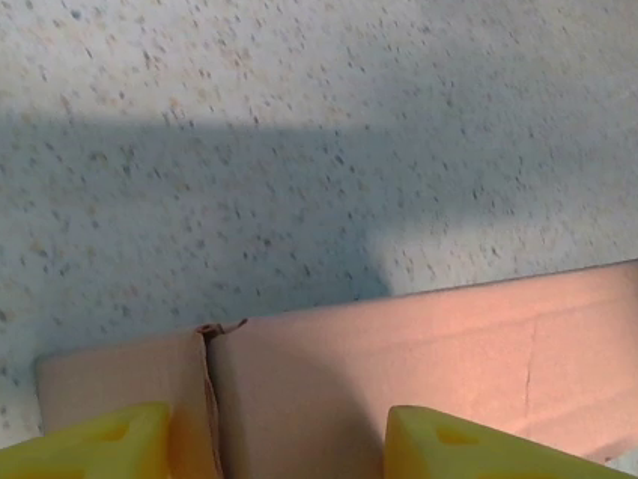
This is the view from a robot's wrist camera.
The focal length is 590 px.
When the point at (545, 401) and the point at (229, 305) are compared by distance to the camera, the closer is the point at (545, 401).
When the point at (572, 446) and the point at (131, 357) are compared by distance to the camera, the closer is the point at (131, 357).
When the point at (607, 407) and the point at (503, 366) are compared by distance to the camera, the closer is the point at (503, 366).
